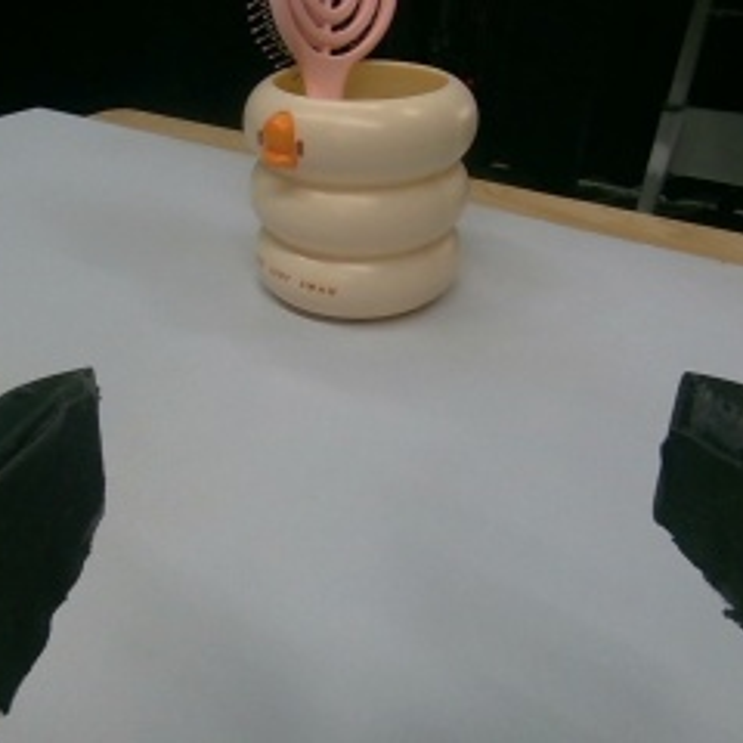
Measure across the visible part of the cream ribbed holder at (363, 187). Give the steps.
Physical span ≈ 9.5 cm
Edge pixels: (252, 190), (465, 190)
Apparent span = 465 - 252 = 213 px
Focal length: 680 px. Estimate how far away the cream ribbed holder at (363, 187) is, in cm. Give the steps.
Distance = focal length · physical span / apparent span = 680 · 9.5 / 213 = 30.3 cm
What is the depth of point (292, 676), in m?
0.17
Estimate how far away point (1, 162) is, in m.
0.52
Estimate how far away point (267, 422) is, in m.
0.26
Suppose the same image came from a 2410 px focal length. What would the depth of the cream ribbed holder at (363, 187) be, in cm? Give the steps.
Distance = focal length · physical span / apparent span = 2410 · 9.5 / 213 = 107.5 cm
